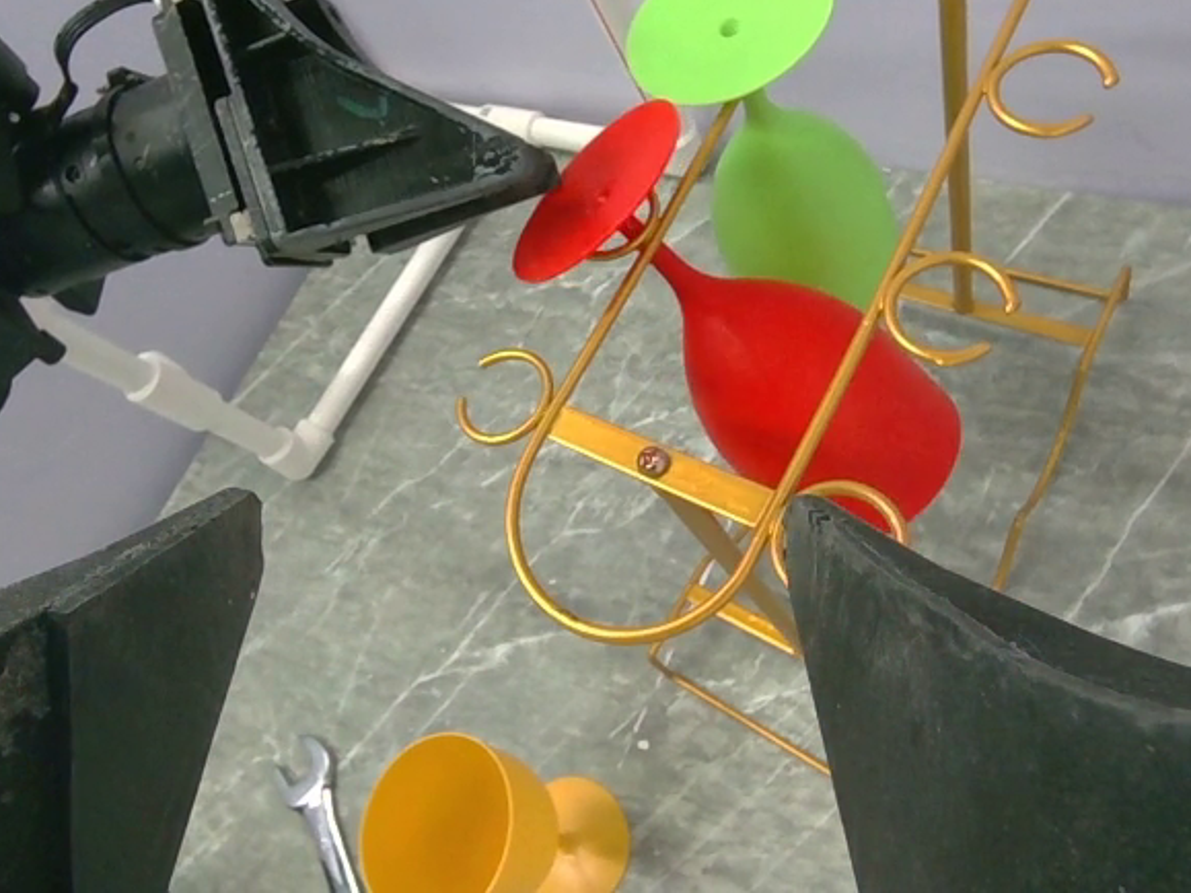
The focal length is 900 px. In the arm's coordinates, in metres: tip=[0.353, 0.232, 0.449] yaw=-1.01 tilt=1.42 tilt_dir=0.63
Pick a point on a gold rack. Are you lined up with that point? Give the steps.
Gold rack: at (727, 593)
Spot straight below the gripper: (879, 794)
Error right in the picture ≈ 0.007 m (as if seen from straight overhead; perspective puts the point's pixel left of the landing spot)
Error up in the picture ≈ 0.015 m
Picture right, in the arm's axes = (cos(yaw), sin(yaw)) = (cos(-1.01), sin(-1.01)) = (0.532, -0.847)
Picture up, in the arm's axes = (-sin(yaw), cos(yaw)) = (0.847, 0.532)
Move = error right × picture right + error up × picture up = 0.007 × (0.532, -0.847) + 0.015 × (0.847, 0.532) = (0.016, 0.002) m
Target = tip + move = (0.353, 0.232) + (0.016, 0.002) = (0.369, 0.234) m
Distance to move = √(0.016² + 0.002²) = 0.016 m
Lined up (within 0.02 m)? 0.016 < 0.02, so yes
